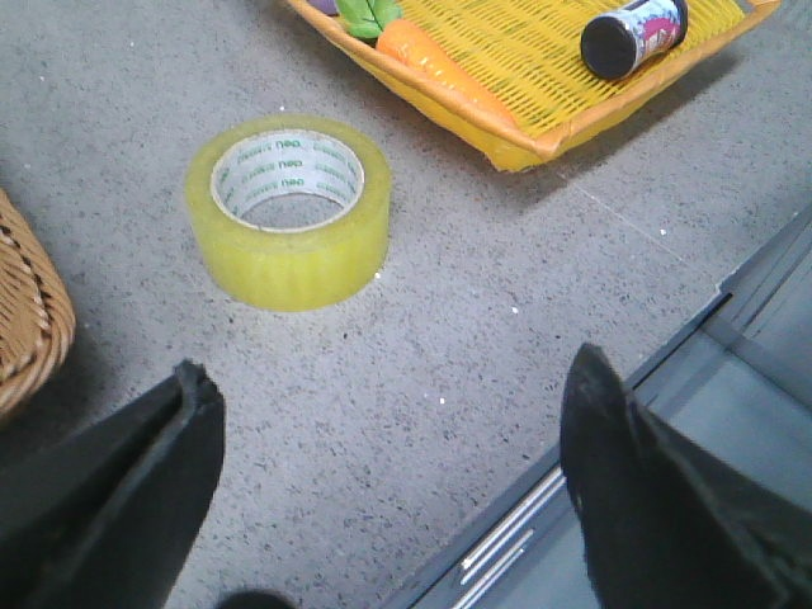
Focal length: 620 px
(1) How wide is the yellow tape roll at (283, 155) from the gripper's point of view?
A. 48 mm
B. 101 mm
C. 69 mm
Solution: B
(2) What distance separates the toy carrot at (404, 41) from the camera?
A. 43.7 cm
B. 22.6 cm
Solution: A
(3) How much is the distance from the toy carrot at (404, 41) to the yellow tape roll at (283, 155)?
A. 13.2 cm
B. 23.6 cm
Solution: A
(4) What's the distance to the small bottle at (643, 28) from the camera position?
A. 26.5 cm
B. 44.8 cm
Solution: B
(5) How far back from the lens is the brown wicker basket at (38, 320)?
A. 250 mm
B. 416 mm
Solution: A
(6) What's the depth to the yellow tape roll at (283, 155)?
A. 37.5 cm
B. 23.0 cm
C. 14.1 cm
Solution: A
